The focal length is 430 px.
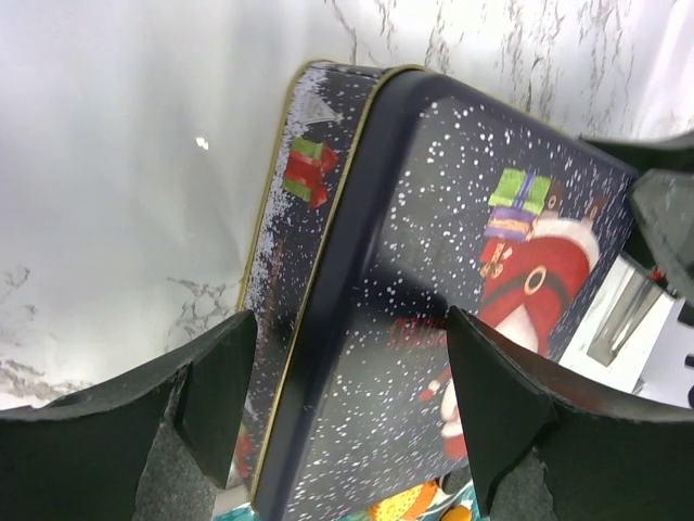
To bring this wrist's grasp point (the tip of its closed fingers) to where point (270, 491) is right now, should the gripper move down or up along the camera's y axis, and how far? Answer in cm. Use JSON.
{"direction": "down", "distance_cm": 5.9}

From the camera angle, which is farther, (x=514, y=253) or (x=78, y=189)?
(x=514, y=253)

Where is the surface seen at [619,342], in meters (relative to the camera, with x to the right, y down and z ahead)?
(0.300, 0.090, 0.473)

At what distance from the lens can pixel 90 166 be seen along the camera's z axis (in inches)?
4.82

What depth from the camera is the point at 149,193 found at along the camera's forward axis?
135 millimetres

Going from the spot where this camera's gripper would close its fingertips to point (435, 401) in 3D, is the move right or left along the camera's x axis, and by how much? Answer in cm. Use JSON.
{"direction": "right", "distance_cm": 3.5}

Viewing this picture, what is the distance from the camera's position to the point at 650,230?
0.197m

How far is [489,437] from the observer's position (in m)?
0.099

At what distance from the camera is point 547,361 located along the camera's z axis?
0.296ft

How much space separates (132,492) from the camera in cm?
7.0

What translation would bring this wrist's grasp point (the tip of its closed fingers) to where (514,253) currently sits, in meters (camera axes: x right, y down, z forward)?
(0.061, -0.022, 0.006)

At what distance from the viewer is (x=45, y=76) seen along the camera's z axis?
0.356ft

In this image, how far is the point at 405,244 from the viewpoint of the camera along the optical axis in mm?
120

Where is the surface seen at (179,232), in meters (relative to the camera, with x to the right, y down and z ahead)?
(-0.060, -0.010, 0.146)

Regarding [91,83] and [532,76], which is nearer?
[91,83]

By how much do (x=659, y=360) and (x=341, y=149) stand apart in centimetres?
85.4

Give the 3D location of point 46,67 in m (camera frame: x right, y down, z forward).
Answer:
(-0.079, -0.050, 0.108)

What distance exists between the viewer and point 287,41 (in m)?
0.142

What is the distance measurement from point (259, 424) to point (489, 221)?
0.106 metres

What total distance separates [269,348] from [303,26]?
0.111 m

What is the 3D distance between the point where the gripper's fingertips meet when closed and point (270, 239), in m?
0.039

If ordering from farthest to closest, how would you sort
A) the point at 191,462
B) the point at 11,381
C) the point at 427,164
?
the point at 11,381, the point at 427,164, the point at 191,462

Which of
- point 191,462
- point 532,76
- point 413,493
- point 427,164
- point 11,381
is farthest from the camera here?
point 413,493

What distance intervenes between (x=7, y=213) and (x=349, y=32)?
12.4cm

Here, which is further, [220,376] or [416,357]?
[416,357]

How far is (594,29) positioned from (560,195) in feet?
0.498

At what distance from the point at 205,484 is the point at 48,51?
0.115 meters
